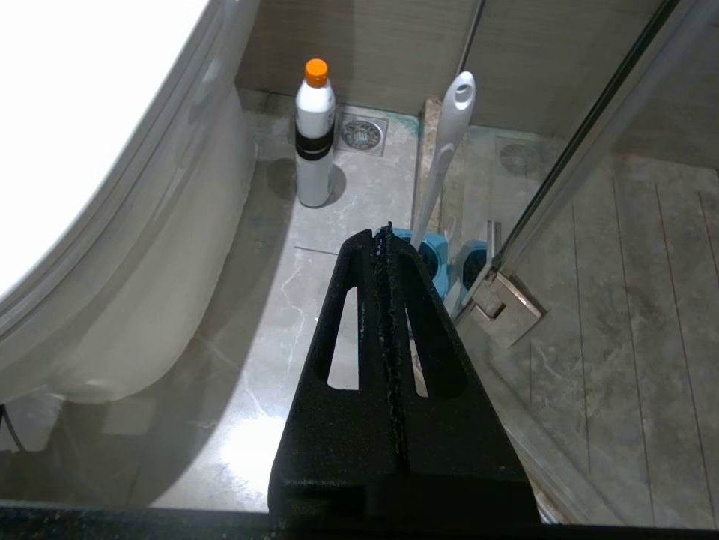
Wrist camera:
- depth at the cleaner @ (314, 135): 27.1 in
- far object the spot at pixel (65, 206) vs the spot at pixel (562, 433): The spot at pixel (562, 433)
- the spot at pixel (60, 159) z-depth: 13.0 in
- camera range to the spot at pixel (416, 114): 36.6 in
